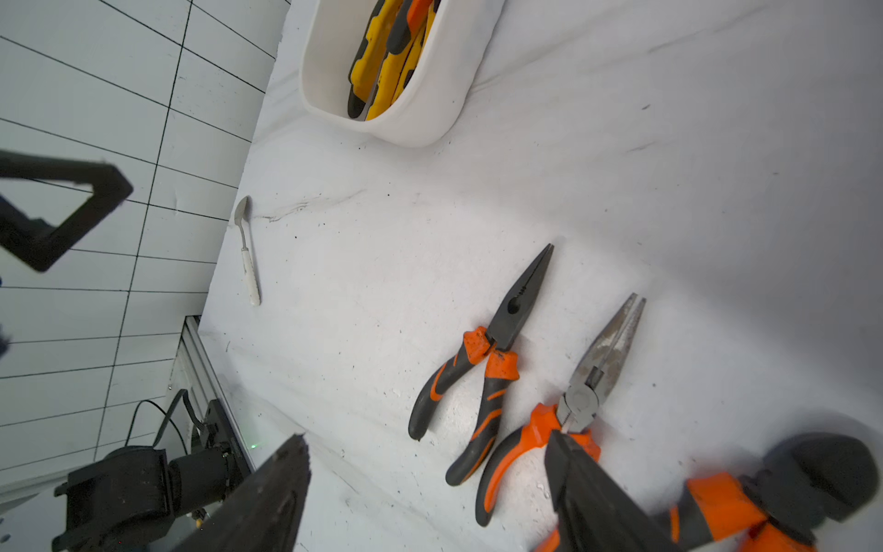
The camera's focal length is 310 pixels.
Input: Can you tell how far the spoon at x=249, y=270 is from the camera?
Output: 43.8 cm.
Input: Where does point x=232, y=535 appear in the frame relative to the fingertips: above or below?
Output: Below.
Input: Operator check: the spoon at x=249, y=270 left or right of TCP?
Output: Left.
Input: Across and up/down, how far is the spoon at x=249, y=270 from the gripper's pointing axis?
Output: 25.6 cm to the left and 10.1 cm down.
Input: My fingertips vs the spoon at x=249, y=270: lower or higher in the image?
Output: Lower.
